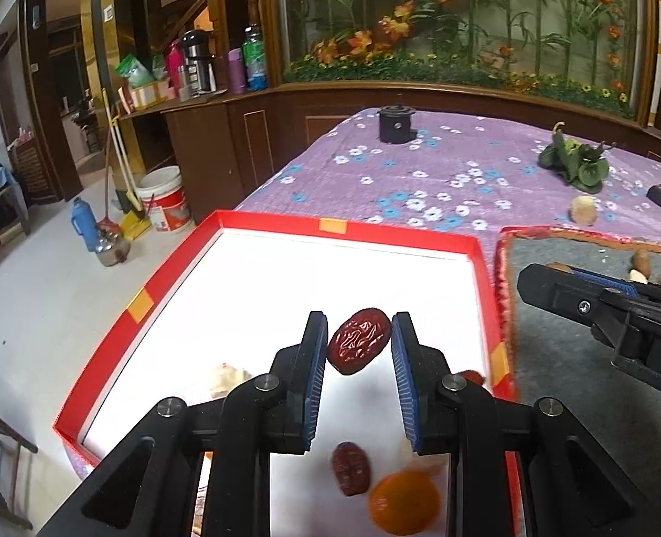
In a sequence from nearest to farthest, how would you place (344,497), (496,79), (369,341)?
(369,341), (344,497), (496,79)

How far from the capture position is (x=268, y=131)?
1.461 m

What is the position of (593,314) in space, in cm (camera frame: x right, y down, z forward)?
(9.9, 2.0, 9.2)

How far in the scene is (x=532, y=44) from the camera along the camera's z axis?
3.133 feet

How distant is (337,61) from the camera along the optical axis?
4.069 ft

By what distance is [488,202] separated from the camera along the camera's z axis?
0.368m

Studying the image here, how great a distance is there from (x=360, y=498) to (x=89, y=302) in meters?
1.830

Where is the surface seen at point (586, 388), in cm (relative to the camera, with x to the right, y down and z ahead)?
(17.4, 8.9, 16.2)

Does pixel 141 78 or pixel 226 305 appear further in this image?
pixel 141 78

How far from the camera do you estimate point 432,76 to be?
1189mm

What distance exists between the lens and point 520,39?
3.159ft

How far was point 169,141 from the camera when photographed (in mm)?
1901

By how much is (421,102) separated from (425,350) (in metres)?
1.376

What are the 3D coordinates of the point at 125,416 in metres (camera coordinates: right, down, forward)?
(-0.141, 0.102, 0.171)

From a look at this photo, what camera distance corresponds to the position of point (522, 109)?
108.5 centimetres

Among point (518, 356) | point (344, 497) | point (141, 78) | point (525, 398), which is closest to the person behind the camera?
point (344, 497)

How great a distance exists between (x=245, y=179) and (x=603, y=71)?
6.193ft

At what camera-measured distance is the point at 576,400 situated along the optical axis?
158 millimetres

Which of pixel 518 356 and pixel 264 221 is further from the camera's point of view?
pixel 264 221

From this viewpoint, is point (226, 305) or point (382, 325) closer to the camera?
point (382, 325)

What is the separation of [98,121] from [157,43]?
64.3cm

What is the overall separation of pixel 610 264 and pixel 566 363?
0.160 metres

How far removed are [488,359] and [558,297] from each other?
3.74 inches
